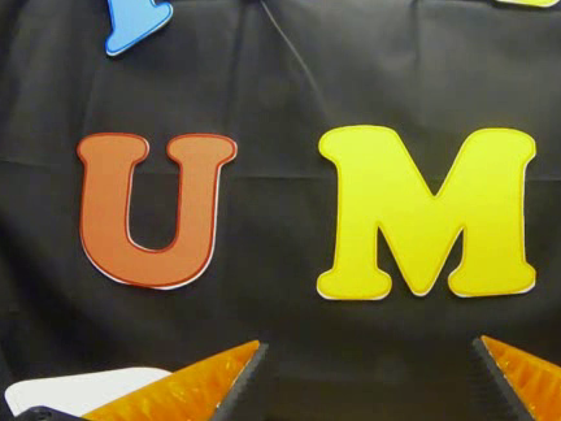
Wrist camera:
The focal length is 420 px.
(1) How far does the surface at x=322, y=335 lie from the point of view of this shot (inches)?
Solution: I'd estimate 24.9 in.
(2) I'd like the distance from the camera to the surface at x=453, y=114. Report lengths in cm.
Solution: I'd say 59.8 cm.
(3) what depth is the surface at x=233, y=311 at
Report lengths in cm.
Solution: Estimated at 66.4 cm.
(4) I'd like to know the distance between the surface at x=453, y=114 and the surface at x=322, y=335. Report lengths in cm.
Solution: That's roughly 45.4 cm.
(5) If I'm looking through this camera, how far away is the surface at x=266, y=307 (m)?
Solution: Roughly 0.652 m.
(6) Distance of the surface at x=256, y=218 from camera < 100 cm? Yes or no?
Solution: yes
